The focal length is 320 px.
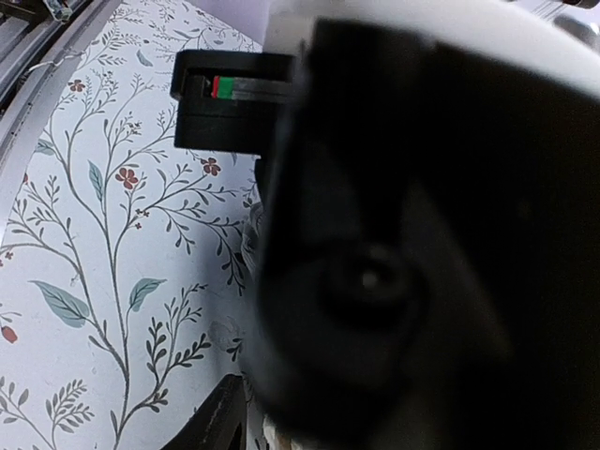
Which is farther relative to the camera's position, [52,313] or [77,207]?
[77,207]

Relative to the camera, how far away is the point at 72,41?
0.203m

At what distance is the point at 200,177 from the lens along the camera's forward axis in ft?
0.766

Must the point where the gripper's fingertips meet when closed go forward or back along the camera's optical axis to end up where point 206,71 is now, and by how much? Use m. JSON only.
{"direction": "back", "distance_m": 0.019}

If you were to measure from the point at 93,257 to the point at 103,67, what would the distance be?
0.173m

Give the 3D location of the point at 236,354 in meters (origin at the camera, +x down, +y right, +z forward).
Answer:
(0.078, -0.039, 0.176)

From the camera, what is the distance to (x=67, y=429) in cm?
9.1

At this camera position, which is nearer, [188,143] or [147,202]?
[188,143]

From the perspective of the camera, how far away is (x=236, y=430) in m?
0.081

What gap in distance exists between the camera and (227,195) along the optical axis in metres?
0.245

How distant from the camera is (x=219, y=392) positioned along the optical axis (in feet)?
0.256

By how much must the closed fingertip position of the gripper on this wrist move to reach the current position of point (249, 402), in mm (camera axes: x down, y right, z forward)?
(52, -31, 70)

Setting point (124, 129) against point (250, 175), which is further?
point (250, 175)

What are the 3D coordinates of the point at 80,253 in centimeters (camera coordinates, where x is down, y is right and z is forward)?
(1.6, -11.6, 13.9)

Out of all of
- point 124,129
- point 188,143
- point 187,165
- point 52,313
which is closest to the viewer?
point 188,143

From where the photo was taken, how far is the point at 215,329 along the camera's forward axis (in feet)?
0.577

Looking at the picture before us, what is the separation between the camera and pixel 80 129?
171mm

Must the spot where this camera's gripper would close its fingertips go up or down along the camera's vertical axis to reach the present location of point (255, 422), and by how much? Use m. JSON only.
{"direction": "down", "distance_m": 0.062}

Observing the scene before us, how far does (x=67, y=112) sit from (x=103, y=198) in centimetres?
7.4

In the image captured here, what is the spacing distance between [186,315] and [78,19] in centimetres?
32.0

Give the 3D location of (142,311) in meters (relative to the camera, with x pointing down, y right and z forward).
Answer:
(0.047, -0.084, 0.149)

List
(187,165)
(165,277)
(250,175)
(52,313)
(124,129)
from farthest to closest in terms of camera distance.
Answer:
1. (250,175)
2. (187,165)
3. (124,129)
4. (165,277)
5. (52,313)

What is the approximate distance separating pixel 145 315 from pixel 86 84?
18.0cm

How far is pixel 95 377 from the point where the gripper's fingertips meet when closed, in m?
0.100

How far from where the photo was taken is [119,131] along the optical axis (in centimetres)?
19.6

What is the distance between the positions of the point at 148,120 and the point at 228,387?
215mm

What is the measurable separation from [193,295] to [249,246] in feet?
0.206
